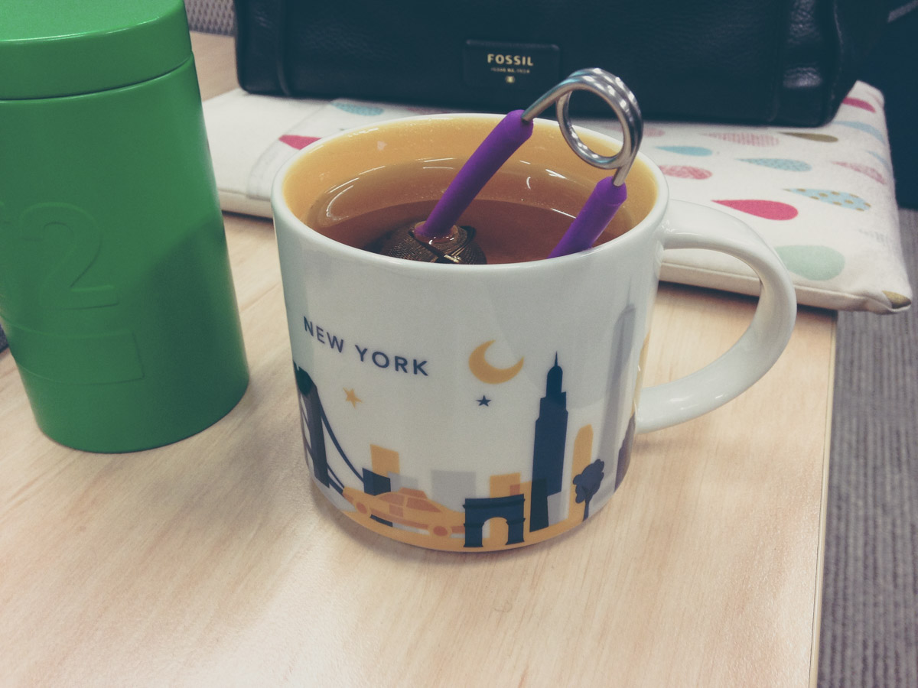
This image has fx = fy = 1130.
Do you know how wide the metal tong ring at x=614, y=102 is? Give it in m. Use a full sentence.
The true width of the metal tong ring at x=614, y=102 is 0.022 meters.

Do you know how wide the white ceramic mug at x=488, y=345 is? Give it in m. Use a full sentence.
The true width of the white ceramic mug at x=488, y=345 is 0.116 meters.

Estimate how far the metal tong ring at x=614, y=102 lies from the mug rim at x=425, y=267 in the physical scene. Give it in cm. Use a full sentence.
The direct distance between the mug rim at x=425, y=267 and the metal tong ring at x=614, y=102 works out to 5.2 centimeters.

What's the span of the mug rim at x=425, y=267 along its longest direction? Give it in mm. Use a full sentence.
A ruler laid along the mug rim at x=425, y=267 would read about 88 millimeters.

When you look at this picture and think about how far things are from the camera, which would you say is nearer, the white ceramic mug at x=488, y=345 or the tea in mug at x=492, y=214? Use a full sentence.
Looking at the white ceramic mug at x=488, y=345 and the tea in mug at x=492, y=214, the camera sits closer to the white ceramic mug.

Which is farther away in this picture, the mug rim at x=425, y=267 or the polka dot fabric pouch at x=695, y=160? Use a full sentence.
From the camera's viewpoint, the farther of the mug rim at x=425, y=267 and the polka dot fabric pouch at x=695, y=160 is the polka dot fabric pouch.

